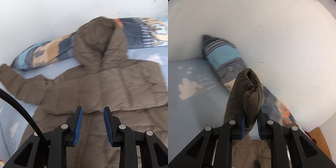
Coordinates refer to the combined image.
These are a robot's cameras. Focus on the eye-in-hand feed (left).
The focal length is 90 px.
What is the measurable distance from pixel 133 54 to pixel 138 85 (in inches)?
11.45

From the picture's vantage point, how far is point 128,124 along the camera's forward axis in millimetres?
177

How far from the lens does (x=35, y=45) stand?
3.061ft

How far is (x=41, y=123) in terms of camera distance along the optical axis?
27.6 centimetres

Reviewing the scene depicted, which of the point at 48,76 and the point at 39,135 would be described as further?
the point at 48,76

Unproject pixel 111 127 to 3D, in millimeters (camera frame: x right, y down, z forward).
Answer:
(25, 41, 76)

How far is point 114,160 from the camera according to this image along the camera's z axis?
0.457ft

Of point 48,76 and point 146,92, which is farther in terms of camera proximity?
point 48,76

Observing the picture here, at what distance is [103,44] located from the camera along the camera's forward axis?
1.410ft

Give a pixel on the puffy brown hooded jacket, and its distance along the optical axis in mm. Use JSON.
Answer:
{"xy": [108, 90], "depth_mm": 252}

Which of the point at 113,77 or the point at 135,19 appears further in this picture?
the point at 135,19

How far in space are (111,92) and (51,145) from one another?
0.215 m

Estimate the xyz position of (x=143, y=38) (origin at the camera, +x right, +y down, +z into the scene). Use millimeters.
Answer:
(333, -266, 397)

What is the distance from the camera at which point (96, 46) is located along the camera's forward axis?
17.84 inches

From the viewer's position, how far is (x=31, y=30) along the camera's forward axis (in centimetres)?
95.3

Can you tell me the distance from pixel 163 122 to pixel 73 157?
23.0 cm

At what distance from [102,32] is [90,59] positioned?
0.543 ft

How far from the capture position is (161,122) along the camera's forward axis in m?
0.136
